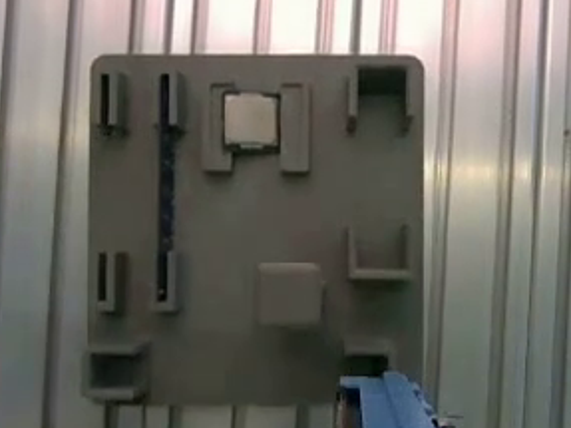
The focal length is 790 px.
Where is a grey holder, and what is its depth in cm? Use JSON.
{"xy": [257, 237], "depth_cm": 48.8}
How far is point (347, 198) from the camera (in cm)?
48.8
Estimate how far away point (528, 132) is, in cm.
50.0
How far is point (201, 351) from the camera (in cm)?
48.8
